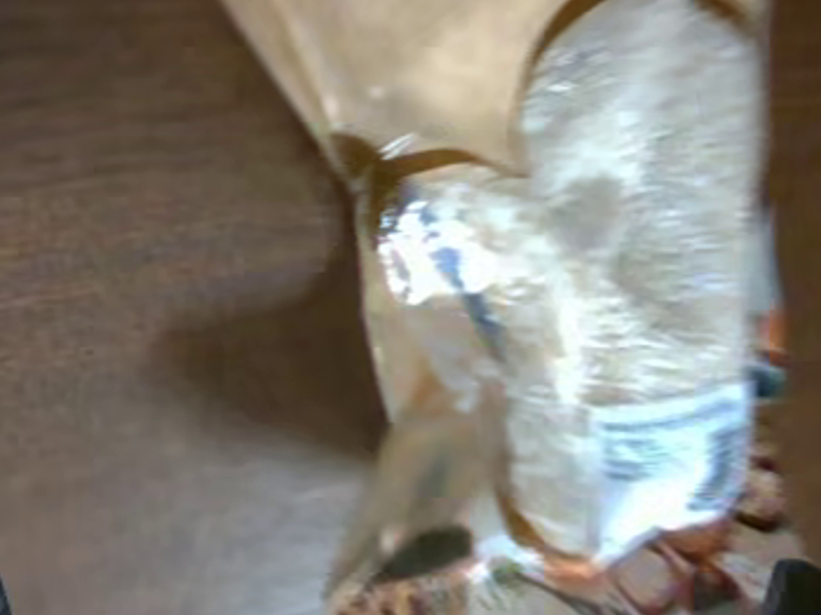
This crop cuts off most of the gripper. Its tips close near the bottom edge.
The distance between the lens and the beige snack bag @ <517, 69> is 0.154 meters.
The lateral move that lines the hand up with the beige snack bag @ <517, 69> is 0.026 meters right.
